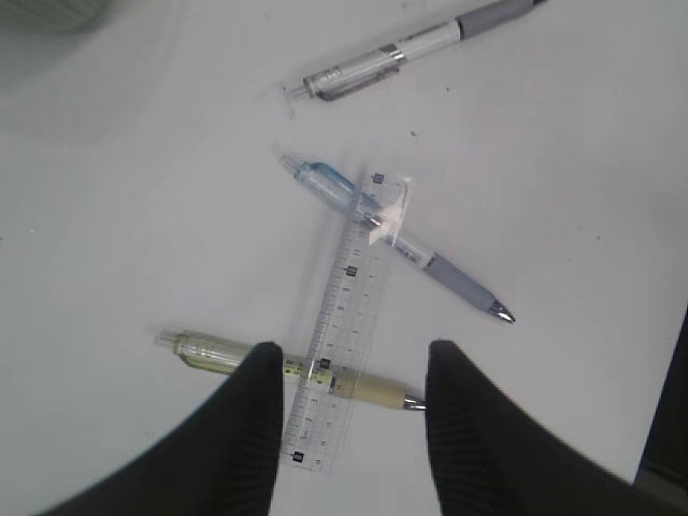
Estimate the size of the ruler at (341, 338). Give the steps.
Actual span ≈ 16.2 cm
Edge pixels: (303, 468), (389, 177)
Span in pixels = sqrt((389 - 303)^2 + (468 - 177)^2) = 303 px
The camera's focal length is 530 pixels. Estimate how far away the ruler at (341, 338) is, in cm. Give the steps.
Distance from the camera = focal length * actual span / span in pixels = 530 * 16.2 / 303 = 28.3 cm
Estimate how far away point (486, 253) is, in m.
0.28
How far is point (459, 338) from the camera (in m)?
0.28
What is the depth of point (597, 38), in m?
0.28
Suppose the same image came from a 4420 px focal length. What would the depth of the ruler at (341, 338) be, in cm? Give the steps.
Distance from the camera = focal length * actual span / span in pixels = 4420 * 16.2 / 303 = 236.3 cm
